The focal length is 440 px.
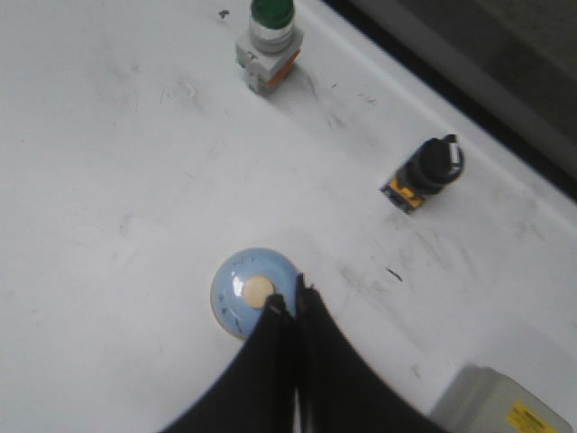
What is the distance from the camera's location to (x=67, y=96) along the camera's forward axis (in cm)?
31.9

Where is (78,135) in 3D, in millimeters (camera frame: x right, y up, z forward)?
(-145, 49, 314)

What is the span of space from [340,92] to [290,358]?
0.28 meters

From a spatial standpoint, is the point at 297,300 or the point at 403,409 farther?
the point at 297,300

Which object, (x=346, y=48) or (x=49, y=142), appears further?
(x=346, y=48)

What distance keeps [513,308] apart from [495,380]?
7.5 centimetres

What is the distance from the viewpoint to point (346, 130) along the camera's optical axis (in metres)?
0.34

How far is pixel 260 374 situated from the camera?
7.6 centimetres

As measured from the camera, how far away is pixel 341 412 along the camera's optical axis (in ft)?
0.21

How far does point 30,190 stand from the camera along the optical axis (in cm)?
30.2

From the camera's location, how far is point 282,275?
274 millimetres

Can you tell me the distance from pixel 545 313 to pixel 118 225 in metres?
0.31

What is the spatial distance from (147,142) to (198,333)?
138mm

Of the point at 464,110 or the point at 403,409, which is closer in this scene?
the point at 403,409

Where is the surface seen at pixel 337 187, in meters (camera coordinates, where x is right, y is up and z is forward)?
(0.038, 0.014, 0.326)

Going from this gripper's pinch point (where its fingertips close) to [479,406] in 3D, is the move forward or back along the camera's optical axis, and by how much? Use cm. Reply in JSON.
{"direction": "forward", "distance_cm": 14.2}

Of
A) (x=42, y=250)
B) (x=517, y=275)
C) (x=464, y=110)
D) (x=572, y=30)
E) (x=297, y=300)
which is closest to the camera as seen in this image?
(x=297, y=300)

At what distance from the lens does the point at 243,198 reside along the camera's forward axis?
1.041 feet

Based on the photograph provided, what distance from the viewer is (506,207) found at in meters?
0.33

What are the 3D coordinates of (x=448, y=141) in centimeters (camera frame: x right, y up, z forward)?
(9.4, 3.7, 25.7)

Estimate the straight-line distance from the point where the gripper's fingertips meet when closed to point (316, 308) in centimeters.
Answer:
1.8

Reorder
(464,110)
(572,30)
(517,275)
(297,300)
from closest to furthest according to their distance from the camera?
(297,300), (572,30), (517,275), (464,110)

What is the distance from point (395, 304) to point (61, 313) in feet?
0.73

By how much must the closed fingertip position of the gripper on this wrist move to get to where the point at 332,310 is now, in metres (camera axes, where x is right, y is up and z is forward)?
(0.029, -0.040, 0.191)

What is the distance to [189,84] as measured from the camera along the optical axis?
33.1 centimetres

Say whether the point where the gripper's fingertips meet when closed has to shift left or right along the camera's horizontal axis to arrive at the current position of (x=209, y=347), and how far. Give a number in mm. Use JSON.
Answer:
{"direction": "left", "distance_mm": 53}

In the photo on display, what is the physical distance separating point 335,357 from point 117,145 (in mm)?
276
